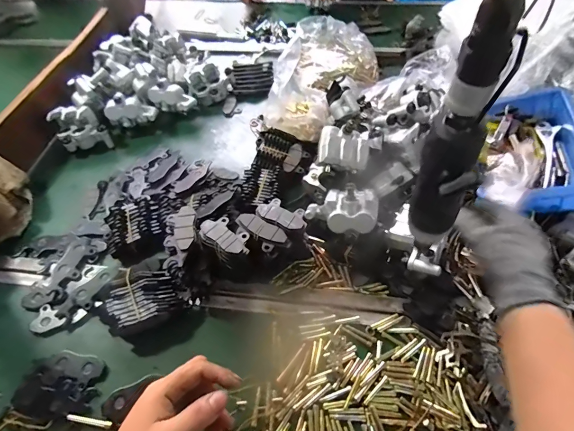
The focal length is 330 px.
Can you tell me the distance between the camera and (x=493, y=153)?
51.3cm

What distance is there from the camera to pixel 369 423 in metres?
0.38

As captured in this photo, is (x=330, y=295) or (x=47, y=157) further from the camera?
(x=47, y=157)

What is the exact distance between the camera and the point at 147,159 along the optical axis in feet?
2.05

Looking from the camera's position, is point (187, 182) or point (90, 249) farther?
point (187, 182)

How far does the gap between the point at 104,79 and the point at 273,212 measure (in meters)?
0.49

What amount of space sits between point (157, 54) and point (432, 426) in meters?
0.88

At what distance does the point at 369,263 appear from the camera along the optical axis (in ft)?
1.61

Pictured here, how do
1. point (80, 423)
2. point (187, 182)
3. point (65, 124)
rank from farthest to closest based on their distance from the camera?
point (65, 124) → point (187, 182) → point (80, 423)

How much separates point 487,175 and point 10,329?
0.72 m

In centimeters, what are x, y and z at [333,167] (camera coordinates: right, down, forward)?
(7.1, -7.2, 49.4)

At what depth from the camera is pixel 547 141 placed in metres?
0.52

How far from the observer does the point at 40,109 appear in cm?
61.5

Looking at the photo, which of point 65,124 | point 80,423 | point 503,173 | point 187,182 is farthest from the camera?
point 65,124

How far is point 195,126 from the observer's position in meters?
0.71

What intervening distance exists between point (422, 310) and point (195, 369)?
0.973 ft

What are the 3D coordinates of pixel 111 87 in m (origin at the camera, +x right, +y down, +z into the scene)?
(-0.363, -0.265, 0.668)

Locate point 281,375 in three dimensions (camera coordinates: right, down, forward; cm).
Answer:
(-0.7, 19.7, 40.2)

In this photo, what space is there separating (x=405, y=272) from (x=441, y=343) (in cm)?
10.7

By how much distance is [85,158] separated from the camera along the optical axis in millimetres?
640

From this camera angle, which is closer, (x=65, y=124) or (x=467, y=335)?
(x=467, y=335)

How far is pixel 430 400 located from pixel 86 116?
2.360 feet

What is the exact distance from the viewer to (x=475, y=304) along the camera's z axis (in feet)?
1.36
